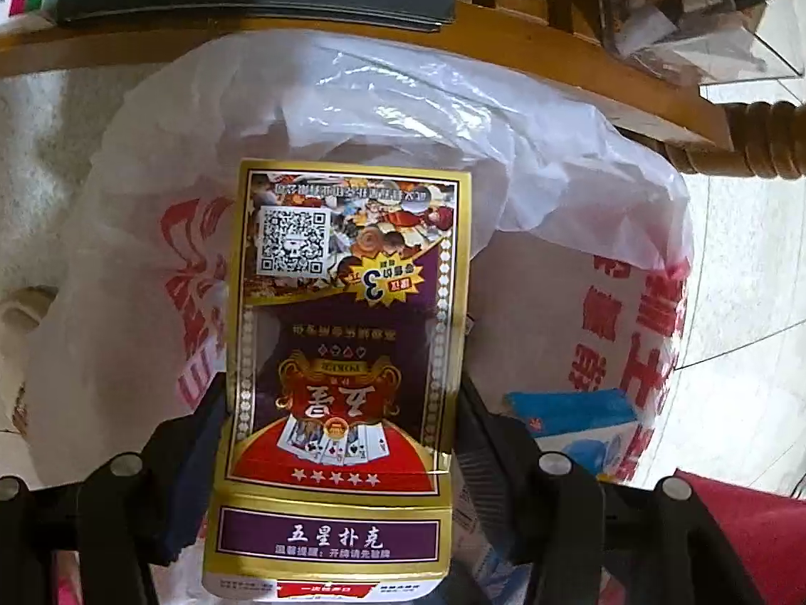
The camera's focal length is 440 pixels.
width across the playing-card box ... 0.06 meters.
the white plastic bag located at (485, 131) to the playing-card box located at (344, 352) straight line ... 0.07 meters.
